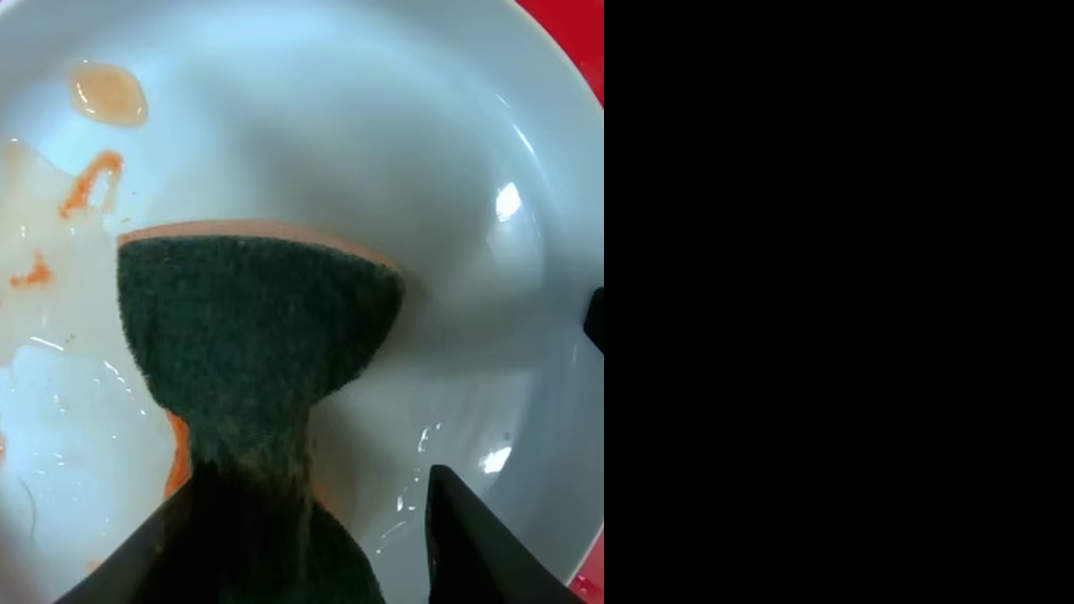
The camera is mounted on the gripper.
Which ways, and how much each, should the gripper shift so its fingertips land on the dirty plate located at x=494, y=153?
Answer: 4.7 cm right, 4.4 cm up and 8.2 cm forward
